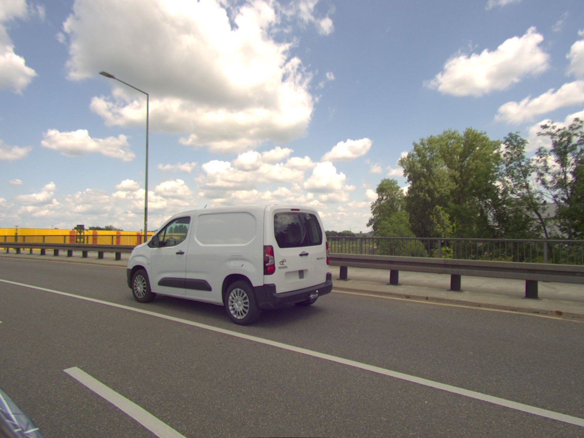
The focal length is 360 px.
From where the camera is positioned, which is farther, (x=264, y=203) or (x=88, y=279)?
(x=88, y=279)

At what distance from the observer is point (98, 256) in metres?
18.1

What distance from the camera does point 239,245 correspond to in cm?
542

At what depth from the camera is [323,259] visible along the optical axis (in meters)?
4.53

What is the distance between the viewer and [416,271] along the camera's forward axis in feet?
25.3

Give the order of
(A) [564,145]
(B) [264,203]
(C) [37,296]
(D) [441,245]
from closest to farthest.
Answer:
1. (B) [264,203]
2. (C) [37,296]
3. (D) [441,245]
4. (A) [564,145]

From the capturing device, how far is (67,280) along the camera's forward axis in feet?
34.0

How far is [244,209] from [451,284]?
5361 mm

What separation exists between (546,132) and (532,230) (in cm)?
920

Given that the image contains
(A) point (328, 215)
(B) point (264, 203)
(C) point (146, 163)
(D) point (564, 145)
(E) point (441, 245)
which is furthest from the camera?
(D) point (564, 145)

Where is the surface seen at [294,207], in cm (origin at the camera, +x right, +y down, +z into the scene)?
(3, -15, 496)

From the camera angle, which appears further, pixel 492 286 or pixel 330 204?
pixel 492 286

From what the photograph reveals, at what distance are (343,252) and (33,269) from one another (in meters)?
13.6

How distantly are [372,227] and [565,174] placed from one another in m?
35.2

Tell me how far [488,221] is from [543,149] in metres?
7.76

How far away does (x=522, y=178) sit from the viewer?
30.6 metres

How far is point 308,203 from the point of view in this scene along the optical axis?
4830 millimetres

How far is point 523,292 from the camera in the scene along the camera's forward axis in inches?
292

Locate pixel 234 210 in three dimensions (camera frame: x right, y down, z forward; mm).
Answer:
(-894, -136, 5666)

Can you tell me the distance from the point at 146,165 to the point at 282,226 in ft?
54.5

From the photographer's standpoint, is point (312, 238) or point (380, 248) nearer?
point (312, 238)

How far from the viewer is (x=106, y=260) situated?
16019 mm

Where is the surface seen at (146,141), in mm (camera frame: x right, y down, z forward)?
(-7807, -4031, 19487)
